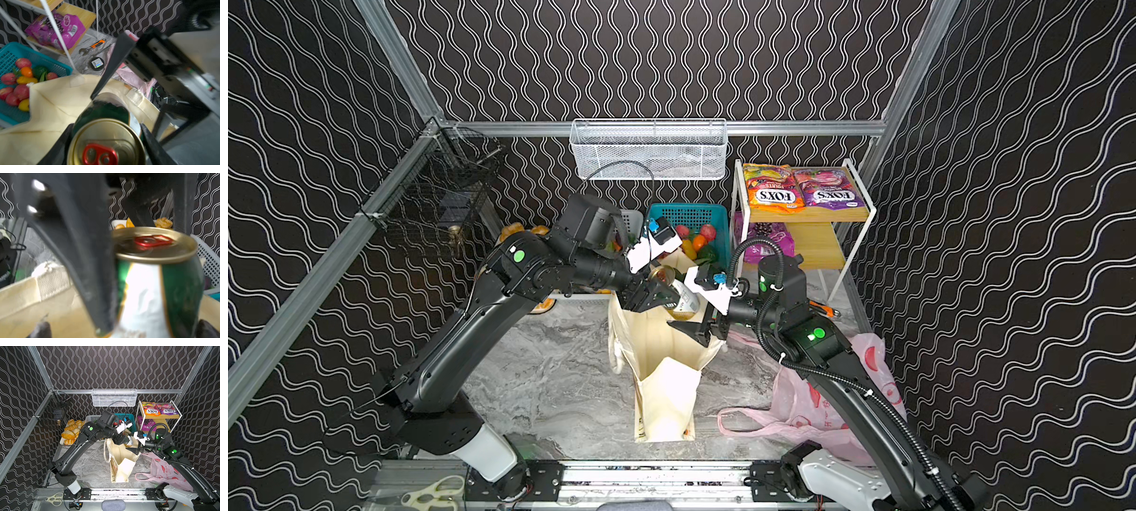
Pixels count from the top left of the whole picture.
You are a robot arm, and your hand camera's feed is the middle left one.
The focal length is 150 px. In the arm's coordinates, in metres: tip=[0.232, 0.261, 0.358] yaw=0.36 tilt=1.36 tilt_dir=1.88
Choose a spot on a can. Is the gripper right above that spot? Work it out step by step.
Can: at (155, 300)
Spot straight below the gripper: (122, 330)
Offset right in the picture: about 0.005 m
Offset up in the picture: about -0.005 m (as if seen from straight overhead; perspective puts the point's pixel above the landing spot)
Picture right, in the arm's axes = (cos(yaw), sin(yaw)) = (cos(0.36), sin(0.36)) = (0.936, 0.352)
Picture up, in the arm's axes = (-sin(yaw), cos(yaw)) = (-0.352, 0.936)
Move = offset right * picture right + offset up * picture up = 0.005 * (0.936, 0.352) + (-0.005) * (-0.352, 0.936) = (0.006, -0.003) m
Target = tip + move = (0.232, 0.261) + (0.006, -0.003) = (0.238, 0.258) m
Length of the move = sqrt(0.006^2 + (-0.003)^2) = 0.007 m
Lined up (within 0.02 m)? 0.007 < 0.02, so yes
